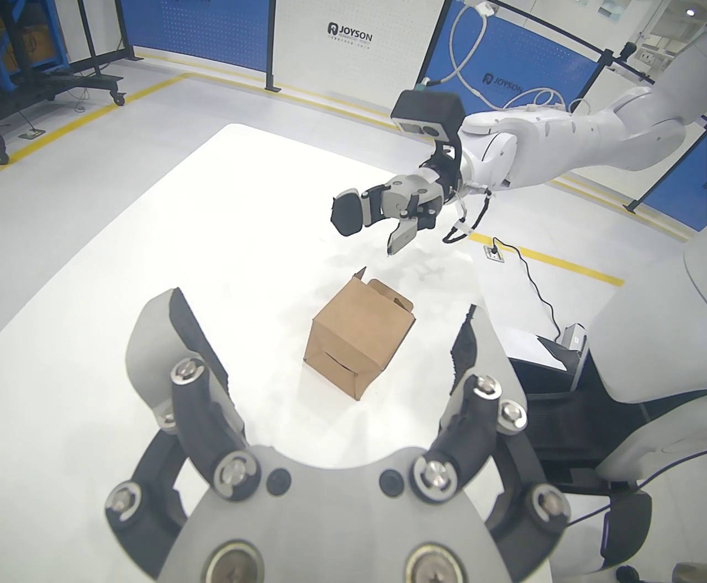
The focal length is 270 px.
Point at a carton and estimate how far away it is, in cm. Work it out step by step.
Pixel: (357, 342)
Edge pixels: (323, 307), (391, 357)
Size in the image = sqrt((391 - 323)**2 + (357 - 307)**2) = 84 px
Actual size ~ 7.7 cm
Distance from the camera = focal length * actual size / size in the image = 270 * 7.7 / 84 = 24.8 cm
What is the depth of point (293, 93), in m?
2.680
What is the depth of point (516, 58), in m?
2.160
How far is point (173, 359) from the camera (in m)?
0.076
